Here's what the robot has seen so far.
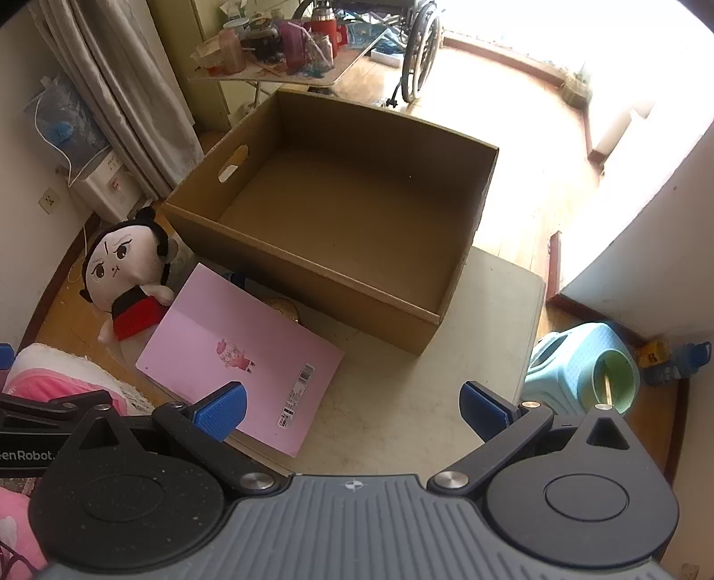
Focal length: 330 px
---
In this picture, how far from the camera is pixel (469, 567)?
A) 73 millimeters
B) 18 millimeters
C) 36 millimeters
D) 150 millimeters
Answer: C) 36 millimeters
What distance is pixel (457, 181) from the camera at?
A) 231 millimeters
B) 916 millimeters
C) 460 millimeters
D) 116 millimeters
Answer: C) 460 millimeters
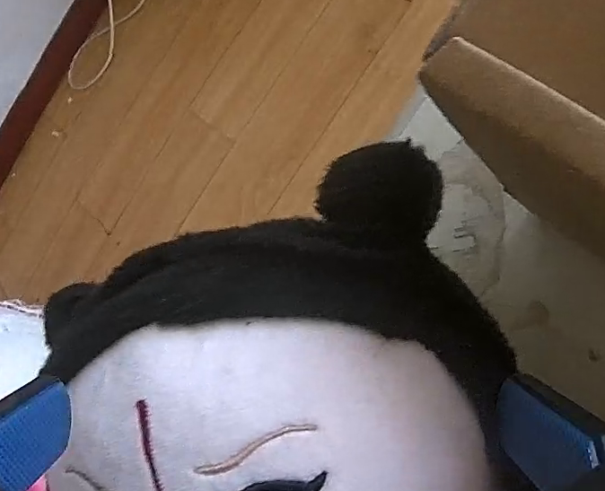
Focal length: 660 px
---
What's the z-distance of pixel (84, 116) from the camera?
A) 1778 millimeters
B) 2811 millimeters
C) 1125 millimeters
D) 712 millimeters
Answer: C) 1125 millimeters
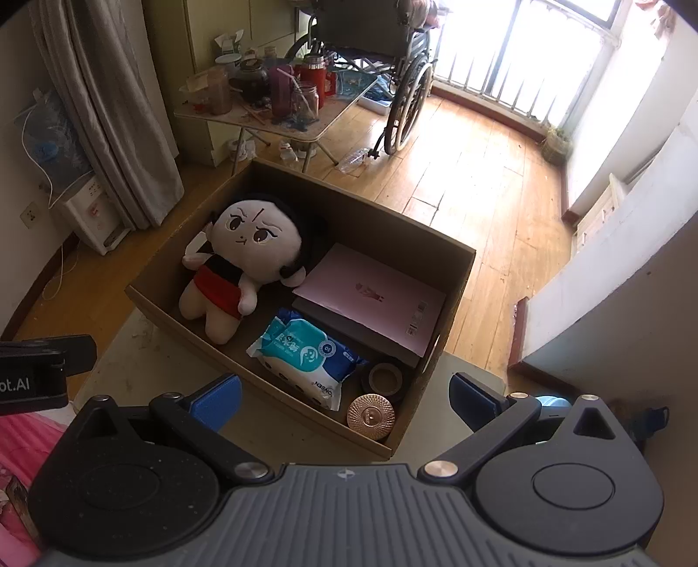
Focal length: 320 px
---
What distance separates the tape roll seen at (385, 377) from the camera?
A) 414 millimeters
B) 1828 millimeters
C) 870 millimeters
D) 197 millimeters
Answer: A) 414 millimeters
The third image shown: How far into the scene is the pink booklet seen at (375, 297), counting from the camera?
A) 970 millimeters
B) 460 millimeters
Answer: B) 460 millimeters
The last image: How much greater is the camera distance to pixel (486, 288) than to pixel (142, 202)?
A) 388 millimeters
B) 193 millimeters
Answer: B) 193 millimeters
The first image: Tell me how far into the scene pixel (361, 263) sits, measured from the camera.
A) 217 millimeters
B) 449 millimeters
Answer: B) 449 millimeters
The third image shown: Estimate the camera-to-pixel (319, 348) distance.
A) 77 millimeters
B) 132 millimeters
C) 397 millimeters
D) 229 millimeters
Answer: C) 397 millimeters
